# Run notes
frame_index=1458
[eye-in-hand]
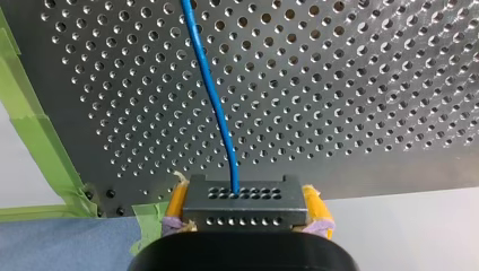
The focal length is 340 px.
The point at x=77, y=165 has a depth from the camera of 388 mm.
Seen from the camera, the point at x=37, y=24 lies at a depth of 298 mm.
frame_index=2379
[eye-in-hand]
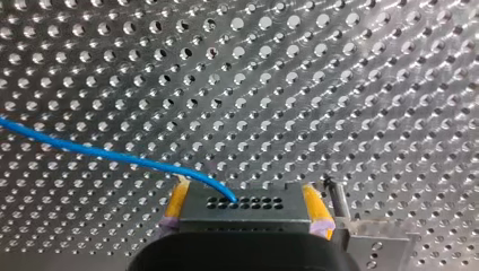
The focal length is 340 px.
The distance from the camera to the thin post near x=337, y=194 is 283 mm.
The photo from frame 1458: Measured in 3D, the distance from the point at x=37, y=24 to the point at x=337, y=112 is 286 mm.
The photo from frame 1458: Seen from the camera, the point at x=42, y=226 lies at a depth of 489 mm.
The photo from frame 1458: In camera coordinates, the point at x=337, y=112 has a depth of 338 mm.
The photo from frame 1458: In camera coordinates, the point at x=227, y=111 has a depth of 339 mm.
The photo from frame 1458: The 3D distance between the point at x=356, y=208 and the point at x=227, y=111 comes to 198 mm.
